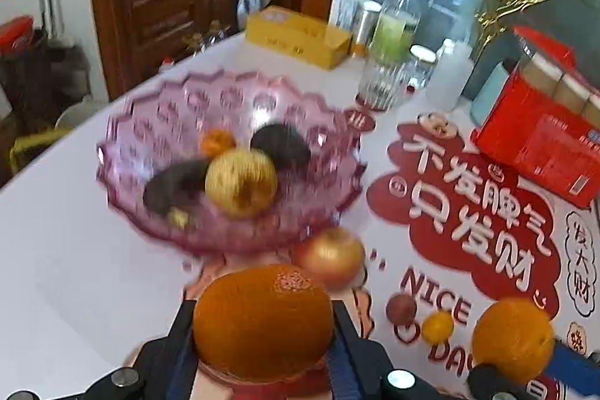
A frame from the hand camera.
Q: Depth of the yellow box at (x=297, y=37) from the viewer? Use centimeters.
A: The camera is 57.2 centimeters from the yellow box at (x=297, y=37).
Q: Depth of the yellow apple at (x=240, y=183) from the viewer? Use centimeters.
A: The camera is 33.6 centimeters from the yellow apple at (x=240, y=183).
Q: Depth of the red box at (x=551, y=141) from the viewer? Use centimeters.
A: The camera is 41.2 centimeters from the red box at (x=551, y=141).
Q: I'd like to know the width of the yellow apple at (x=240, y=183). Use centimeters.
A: Looks like 7.1 centimeters.
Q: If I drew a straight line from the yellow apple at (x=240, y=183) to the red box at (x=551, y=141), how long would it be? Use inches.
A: Best guess: 19.4 inches.
